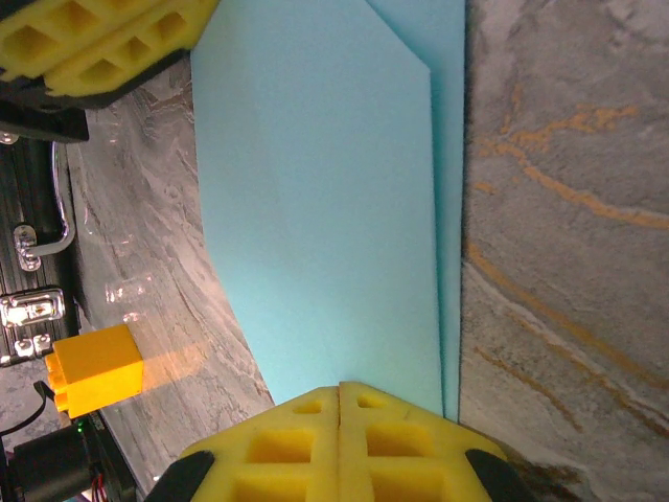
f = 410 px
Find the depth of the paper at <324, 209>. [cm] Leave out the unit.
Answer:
9.0
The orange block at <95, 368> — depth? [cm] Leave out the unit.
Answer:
22.2
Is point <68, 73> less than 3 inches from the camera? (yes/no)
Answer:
No.
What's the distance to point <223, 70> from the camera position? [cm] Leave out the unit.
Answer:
11.2
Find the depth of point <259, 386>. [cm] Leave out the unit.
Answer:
13.1
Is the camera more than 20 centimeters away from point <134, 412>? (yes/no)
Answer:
Yes.
